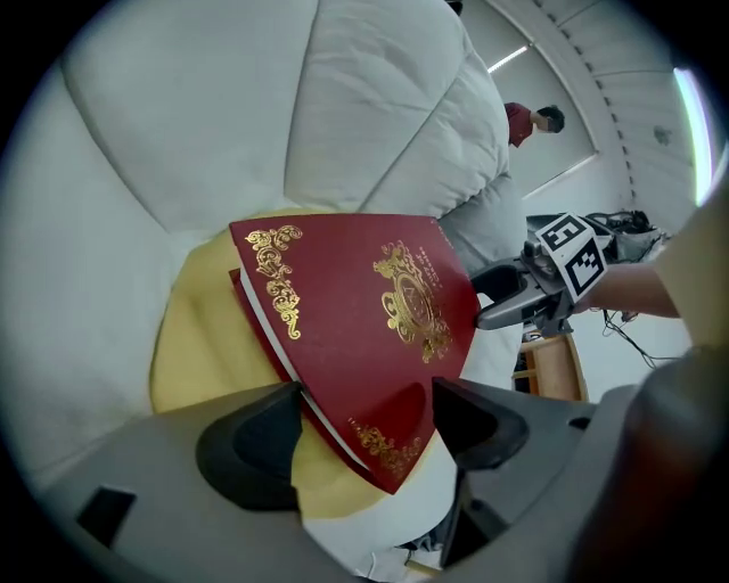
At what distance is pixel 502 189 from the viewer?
26.6cm
